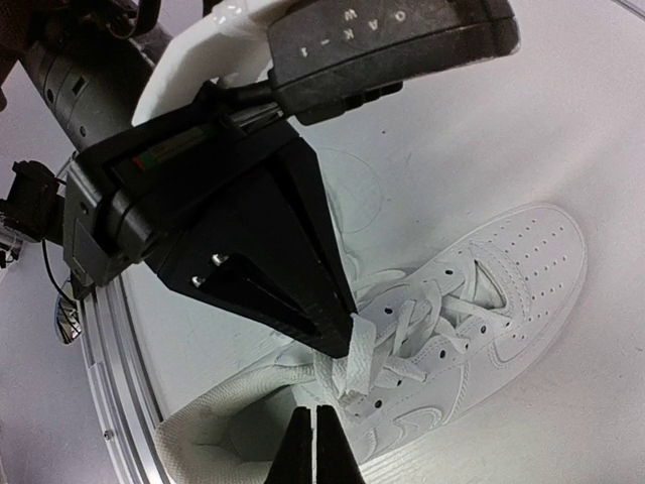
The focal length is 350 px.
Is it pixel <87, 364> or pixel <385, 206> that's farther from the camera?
pixel <87, 364>

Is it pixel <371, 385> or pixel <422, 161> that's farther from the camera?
pixel <422, 161>

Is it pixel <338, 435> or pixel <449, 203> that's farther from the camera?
pixel <449, 203>

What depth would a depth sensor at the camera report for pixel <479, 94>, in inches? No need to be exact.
11 inches

